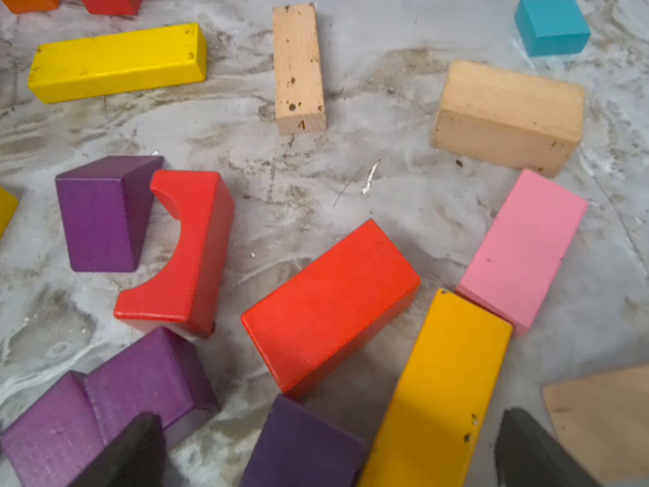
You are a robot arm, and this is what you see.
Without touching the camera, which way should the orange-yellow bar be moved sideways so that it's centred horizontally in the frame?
Left.
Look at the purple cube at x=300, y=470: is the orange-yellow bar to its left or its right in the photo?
Right.
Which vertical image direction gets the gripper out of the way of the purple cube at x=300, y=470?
Up.
